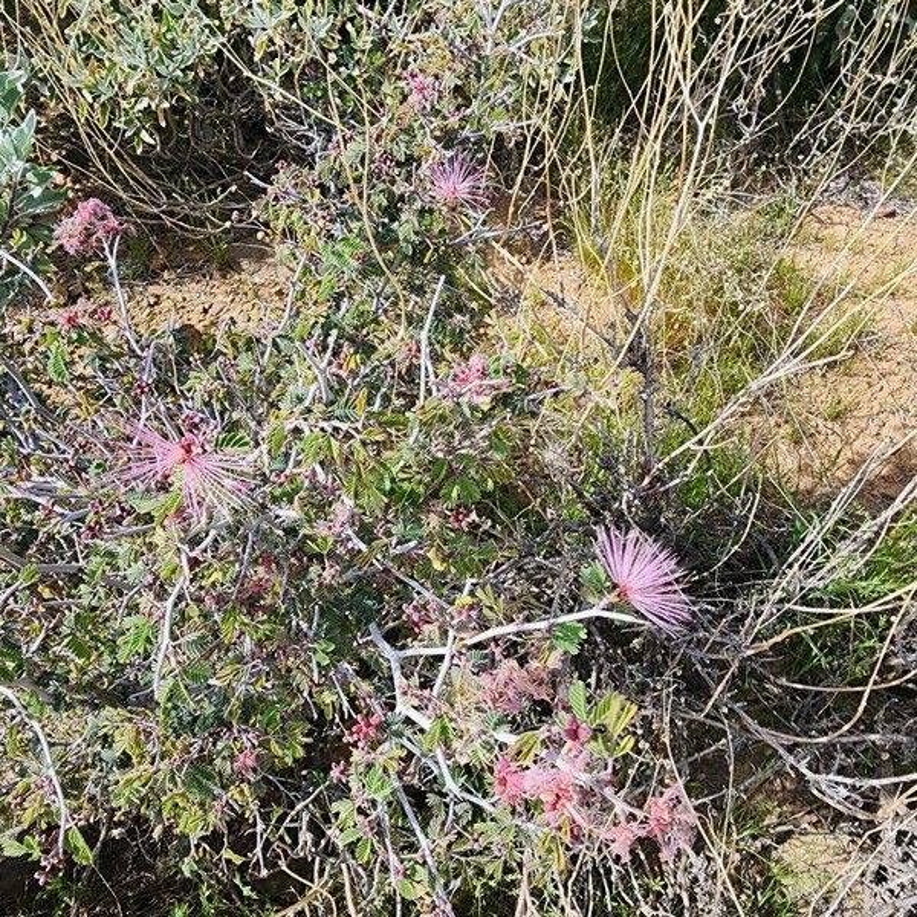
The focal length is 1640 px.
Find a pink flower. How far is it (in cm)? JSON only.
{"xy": [188, 466], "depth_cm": 63.1}
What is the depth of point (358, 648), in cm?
78.1
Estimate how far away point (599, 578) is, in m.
0.675
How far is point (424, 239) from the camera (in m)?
0.865
